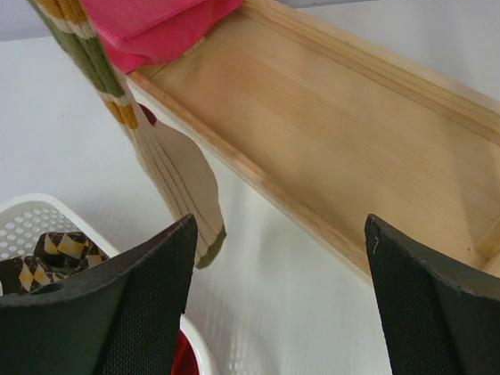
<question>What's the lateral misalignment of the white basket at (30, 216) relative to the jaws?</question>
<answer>Left by 30.0 cm.</answer>
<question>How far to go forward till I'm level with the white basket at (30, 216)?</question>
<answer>14.9 cm.</answer>
